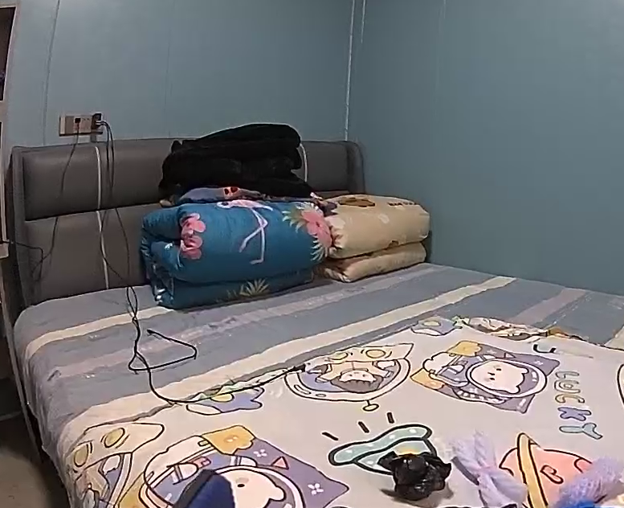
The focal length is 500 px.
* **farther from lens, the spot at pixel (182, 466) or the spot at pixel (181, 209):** The spot at pixel (181, 209).
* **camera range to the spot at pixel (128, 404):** 3.1 feet.
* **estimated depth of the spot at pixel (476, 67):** 6.8 feet.
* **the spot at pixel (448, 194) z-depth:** 7.5 feet.
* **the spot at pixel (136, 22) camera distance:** 6.5 feet.
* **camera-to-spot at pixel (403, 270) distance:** 7.2 feet.
